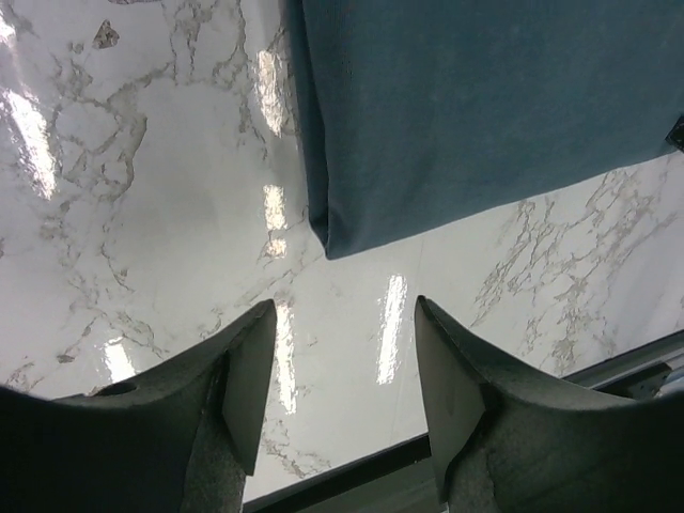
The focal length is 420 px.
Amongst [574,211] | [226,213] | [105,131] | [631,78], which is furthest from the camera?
[574,211]

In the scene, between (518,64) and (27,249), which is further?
(518,64)

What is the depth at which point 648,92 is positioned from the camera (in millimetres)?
204

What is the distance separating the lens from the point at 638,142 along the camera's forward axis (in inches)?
8.78

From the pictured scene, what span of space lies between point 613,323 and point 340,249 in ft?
1.07

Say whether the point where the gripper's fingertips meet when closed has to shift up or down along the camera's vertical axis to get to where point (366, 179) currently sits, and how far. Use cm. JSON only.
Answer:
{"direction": "up", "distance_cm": 4.9}

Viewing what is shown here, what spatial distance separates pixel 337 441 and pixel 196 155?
221mm

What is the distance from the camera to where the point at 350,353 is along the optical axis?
24.8cm

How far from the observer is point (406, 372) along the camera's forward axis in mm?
282

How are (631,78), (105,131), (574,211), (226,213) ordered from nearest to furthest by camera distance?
(105,131) → (226,213) → (631,78) → (574,211)

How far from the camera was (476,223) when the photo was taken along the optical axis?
0.23m

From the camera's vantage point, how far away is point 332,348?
240 millimetres

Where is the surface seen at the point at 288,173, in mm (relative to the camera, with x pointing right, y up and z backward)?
(-25, 35, -173)

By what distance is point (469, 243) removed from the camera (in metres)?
0.24

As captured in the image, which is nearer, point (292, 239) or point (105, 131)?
point (105, 131)

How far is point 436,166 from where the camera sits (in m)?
0.17

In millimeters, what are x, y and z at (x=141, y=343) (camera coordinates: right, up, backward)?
(-92, -38, -186)

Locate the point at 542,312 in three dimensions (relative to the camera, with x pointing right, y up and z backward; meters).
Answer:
(0.147, -0.041, -0.315)

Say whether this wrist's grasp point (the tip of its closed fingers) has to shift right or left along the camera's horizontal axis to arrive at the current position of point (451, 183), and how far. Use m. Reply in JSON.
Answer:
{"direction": "right", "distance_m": 0.046}

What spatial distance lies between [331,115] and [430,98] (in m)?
0.04

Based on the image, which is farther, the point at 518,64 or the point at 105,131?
the point at 518,64

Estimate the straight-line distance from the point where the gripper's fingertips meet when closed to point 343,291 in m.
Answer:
0.07

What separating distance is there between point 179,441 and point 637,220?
342mm

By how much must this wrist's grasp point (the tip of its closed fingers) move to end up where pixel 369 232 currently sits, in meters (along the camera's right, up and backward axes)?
(0.010, 0.029, -0.024)

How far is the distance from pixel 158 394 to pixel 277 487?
0.26 m

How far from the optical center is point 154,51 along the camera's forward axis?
133 millimetres

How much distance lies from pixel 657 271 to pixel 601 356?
3.84 inches
